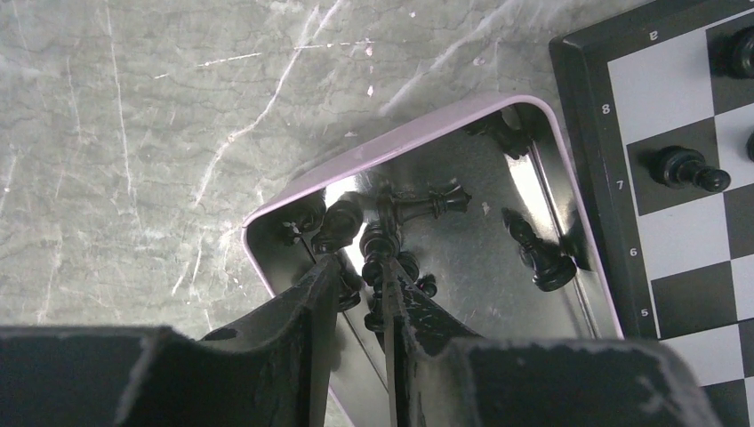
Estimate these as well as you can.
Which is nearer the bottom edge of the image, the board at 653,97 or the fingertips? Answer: the fingertips
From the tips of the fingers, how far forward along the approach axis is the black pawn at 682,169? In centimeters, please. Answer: 2.4 centimetres
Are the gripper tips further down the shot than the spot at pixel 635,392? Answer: no
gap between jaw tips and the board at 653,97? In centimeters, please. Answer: 12.7 centimetres
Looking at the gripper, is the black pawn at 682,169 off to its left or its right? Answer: right
